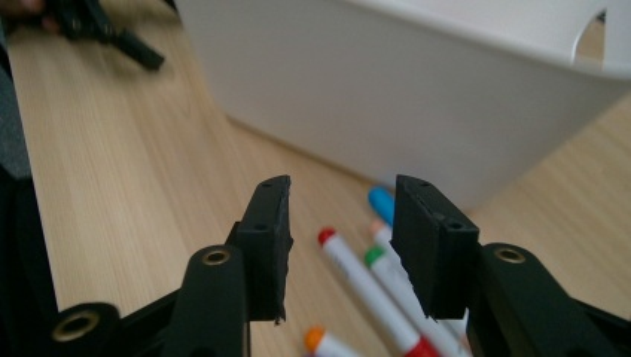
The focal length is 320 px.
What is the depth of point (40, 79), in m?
0.30
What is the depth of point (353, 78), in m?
0.17
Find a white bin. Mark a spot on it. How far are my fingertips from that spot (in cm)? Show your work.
Where the fingertips would meet: at (340, 197), depth ≈ 11.2 cm
White bin: at (432, 89), depth ≈ 15.4 cm
Ahead = object depth - fingertip depth = 15.4 - 11.2 = 4.2 cm
Right of the fingertips ≈ 4.7 cm
Down from the fingertips ≈ -4.9 cm
Total distance = sqrt(ahead^2 + right^2 + down^2) = sqrt(4.2^2 + 4.7^2 + (-4.9)^2) = 8.0 cm
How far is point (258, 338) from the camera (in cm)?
20.2
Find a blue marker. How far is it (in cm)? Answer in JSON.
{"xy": [380, 197], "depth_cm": 23.7}
